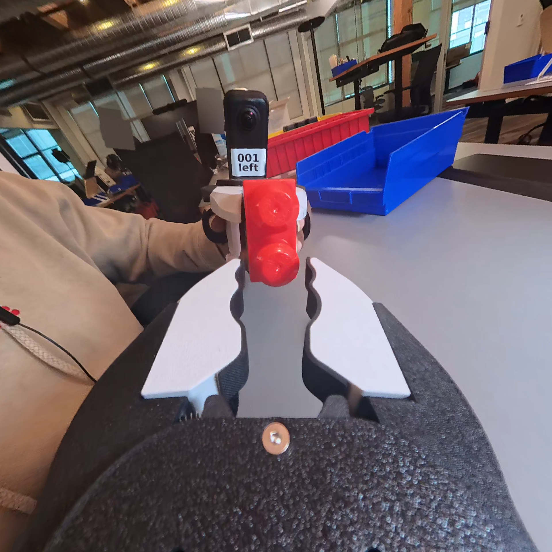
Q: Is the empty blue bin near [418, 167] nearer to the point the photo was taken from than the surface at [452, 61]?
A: yes
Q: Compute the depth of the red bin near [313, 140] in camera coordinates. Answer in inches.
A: About 30.6in from the camera.
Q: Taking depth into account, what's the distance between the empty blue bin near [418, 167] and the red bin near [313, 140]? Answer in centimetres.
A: That's roughly 47.0cm.
